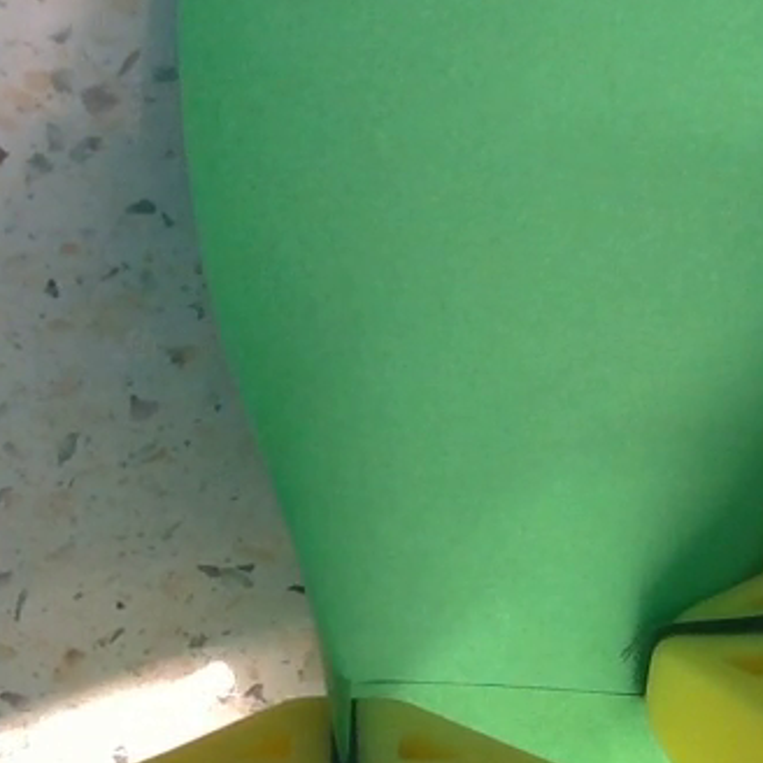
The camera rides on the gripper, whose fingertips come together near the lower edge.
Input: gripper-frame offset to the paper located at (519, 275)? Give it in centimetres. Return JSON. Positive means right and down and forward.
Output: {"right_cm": 2.1, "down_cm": -3.8, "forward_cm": 3.9}
